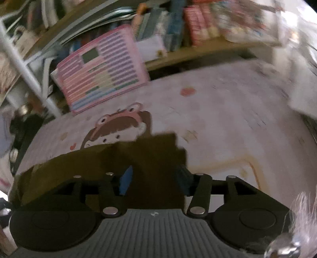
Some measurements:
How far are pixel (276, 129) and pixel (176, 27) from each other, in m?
About 0.405 m.
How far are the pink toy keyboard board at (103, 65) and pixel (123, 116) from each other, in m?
About 0.201 m.
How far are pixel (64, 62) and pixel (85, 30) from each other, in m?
About 0.150 m.
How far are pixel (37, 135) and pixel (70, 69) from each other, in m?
About 0.409 m.
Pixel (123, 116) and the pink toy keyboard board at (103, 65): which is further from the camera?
The pink toy keyboard board at (103, 65).
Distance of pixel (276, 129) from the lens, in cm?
About 18.4 cm.
